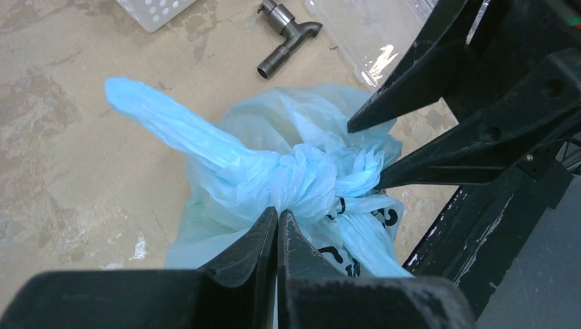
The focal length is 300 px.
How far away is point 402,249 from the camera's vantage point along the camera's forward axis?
372 mm

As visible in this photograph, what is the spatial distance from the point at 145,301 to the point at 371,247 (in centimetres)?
18.5

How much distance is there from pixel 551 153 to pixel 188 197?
0.506m

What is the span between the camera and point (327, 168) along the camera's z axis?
6.99 inches

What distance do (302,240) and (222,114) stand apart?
0.290 m

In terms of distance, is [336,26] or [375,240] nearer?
[375,240]

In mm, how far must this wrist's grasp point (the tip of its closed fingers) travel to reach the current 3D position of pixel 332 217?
54

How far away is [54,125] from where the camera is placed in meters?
0.327

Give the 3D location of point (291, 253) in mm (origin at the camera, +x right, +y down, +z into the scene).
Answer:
(-1, 26, 90)

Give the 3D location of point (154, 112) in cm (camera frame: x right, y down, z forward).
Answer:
(-8.6, -3.4, 17.9)

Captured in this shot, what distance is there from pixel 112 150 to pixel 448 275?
1.421ft

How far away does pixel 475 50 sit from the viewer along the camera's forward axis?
174 mm

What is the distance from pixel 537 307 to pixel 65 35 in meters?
0.682

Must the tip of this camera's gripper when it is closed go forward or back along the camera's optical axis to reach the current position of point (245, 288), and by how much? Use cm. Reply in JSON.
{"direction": "back", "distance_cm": 9.2}

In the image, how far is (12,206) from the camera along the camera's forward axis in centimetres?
30.7

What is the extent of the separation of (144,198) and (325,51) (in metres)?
0.294

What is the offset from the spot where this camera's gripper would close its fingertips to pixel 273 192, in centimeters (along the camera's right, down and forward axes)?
(-0.4, -1.0, 2.0)

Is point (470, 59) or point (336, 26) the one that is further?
point (336, 26)

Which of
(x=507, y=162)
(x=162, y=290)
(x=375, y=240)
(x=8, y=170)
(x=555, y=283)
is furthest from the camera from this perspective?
(x=555, y=283)

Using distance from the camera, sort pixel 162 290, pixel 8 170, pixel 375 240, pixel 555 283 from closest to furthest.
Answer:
1. pixel 162 290
2. pixel 375 240
3. pixel 8 170
4. pixel 555 283

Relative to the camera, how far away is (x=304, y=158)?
0.175m

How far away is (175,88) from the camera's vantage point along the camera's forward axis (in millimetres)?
357

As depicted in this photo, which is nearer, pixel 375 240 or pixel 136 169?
pixel 375 240

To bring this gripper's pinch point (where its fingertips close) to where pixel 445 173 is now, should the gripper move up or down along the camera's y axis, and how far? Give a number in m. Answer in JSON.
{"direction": "up", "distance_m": 0.020}

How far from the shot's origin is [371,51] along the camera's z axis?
1.348ft

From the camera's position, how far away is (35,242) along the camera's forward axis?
0.305 meters

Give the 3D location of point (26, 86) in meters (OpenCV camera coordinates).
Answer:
(-0.303, -0.091, 0.328)
